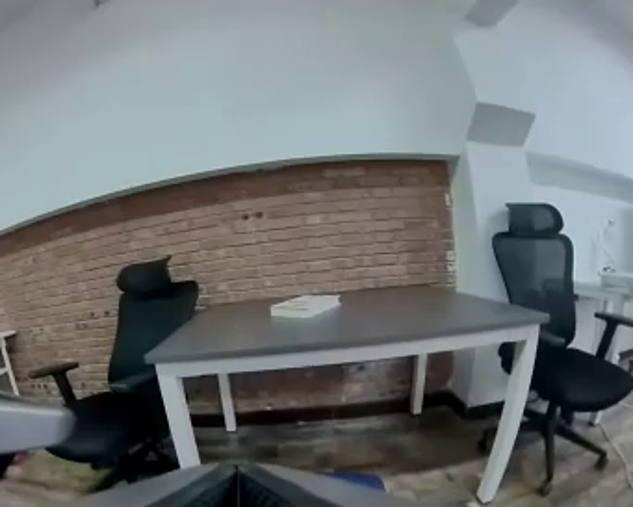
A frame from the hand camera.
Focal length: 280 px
<question>Which sits in front relative to the camera, the point at (342, 275) or the desk at (349, 327)?</question>
<answer>the desk at (349, 327)</answer>
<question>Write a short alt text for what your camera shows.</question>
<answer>A grey-topped table with white legs stands by a brick wall between two black office chairs.</answer>
<question>Compute the depth of the point at (407, 182) in camera coordinates. Round it.</question>
<answer>I'd say 1.6m.</answer>
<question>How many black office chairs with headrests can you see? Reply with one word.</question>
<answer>Two</answer>
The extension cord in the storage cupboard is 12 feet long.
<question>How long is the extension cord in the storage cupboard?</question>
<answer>12 feet</answer>
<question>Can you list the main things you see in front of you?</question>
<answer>Table, office chairs, white object, brick wall</answer>
